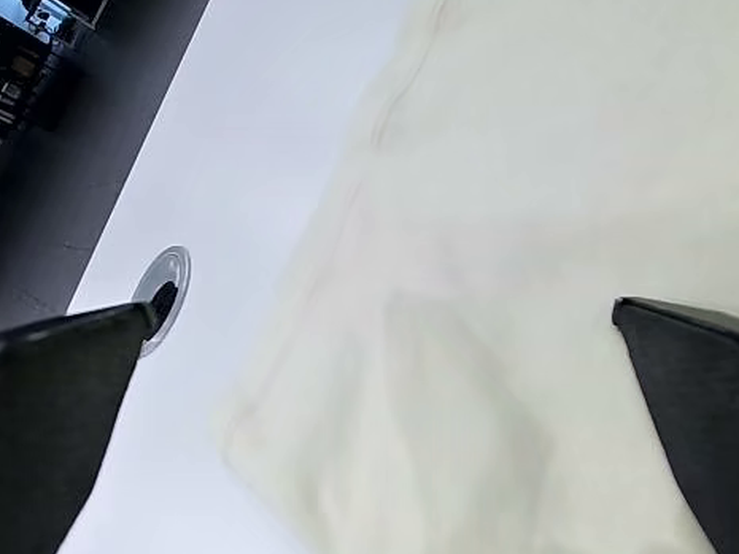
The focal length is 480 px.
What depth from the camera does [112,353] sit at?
0.294ft

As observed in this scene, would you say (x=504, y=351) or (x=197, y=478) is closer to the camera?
(x=504, y=351)

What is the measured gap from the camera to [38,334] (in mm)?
73

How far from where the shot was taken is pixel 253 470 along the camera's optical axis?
17.8 centimetres

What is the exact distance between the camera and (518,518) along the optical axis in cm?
10.0

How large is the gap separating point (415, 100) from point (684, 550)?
6.97 inches

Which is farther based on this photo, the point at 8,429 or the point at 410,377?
the point at 410,377

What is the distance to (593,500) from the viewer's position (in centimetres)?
9.0

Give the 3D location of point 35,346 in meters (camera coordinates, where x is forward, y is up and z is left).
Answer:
(0.071, -0.010, 0.046)

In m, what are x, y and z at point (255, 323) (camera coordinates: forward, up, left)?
(0.222, -0.021, 0.051)

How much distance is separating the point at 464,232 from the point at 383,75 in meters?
0.116

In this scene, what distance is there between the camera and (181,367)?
0.262m

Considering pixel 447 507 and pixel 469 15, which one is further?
pixel 469 15

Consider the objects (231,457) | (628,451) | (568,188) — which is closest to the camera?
(628,451)

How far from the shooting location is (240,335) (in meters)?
0.227

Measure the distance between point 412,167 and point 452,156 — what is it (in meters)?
0.020

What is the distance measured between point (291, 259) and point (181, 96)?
0.935ft

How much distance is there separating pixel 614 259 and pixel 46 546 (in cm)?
11.8

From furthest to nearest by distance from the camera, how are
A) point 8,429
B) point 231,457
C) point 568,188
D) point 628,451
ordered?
point 231,457
point 568,188
point 628,451
point 8,429

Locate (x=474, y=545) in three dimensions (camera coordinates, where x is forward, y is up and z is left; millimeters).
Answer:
(104, -61, -24)

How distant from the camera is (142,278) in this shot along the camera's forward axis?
343mm

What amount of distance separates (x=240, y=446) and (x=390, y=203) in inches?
4.36

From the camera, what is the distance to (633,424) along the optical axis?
91mm
